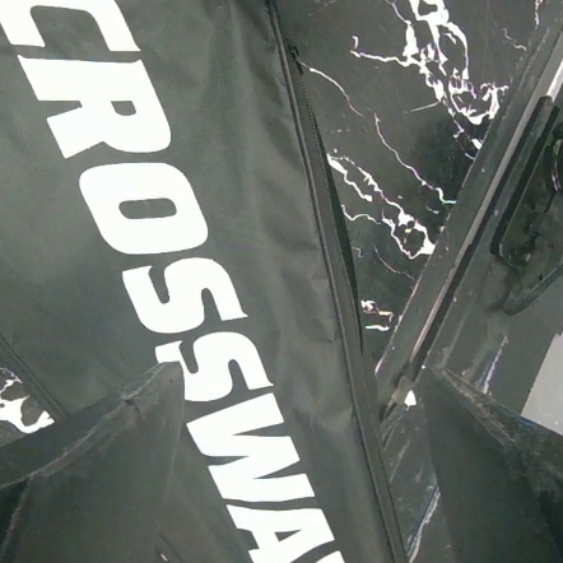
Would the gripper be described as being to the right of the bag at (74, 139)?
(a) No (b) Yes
b
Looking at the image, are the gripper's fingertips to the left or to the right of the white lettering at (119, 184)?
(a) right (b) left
a
